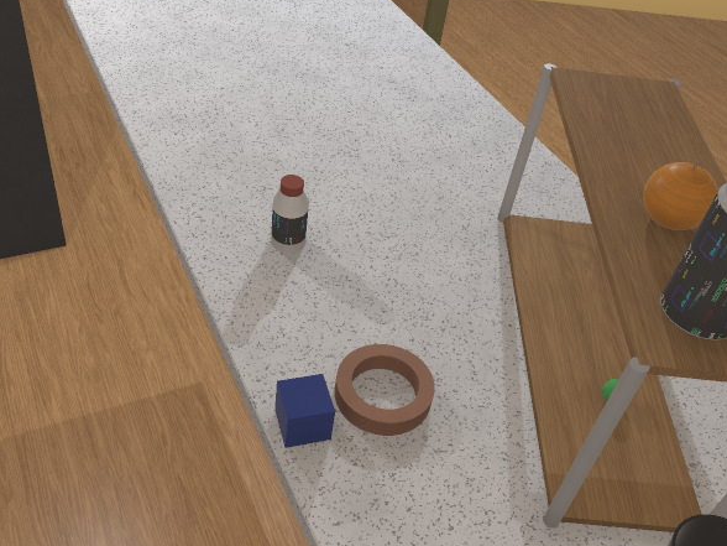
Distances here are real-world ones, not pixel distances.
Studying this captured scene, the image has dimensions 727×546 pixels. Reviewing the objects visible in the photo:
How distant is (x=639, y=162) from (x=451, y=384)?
322mm

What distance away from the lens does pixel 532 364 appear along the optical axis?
3.034ft

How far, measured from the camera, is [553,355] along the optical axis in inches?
36.97

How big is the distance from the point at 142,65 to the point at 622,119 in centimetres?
83.1

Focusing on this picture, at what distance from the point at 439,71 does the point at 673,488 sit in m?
0.890

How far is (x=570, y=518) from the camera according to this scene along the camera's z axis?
2.560 ft

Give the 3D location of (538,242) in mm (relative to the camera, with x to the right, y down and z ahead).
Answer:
(248, -44, 1096)

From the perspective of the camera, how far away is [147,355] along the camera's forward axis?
1979mm

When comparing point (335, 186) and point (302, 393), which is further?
point (335, 186)

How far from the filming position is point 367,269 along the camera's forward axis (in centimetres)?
102.7

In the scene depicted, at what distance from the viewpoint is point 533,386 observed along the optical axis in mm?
899

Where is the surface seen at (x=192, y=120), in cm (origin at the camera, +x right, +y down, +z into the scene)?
(-27.3, -24.3, 123.1)

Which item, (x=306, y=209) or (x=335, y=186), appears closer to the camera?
(x=306, y=209)

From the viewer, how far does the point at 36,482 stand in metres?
1.687

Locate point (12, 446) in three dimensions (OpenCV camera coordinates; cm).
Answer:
(-79.7, 39.4, 174.4)

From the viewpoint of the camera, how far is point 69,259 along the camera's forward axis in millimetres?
2197

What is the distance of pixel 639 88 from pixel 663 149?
5.25 inches

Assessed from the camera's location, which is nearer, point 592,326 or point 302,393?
point 302,393

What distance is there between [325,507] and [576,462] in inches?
9.73

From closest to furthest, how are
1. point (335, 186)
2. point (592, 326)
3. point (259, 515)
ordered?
point (592, 326), point (335, 186), point (259, 515)

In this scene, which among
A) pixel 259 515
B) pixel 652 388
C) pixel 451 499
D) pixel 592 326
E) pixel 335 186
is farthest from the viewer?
pixel 259 515

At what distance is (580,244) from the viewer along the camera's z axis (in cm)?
110.3

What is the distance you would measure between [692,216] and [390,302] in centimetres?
39.2
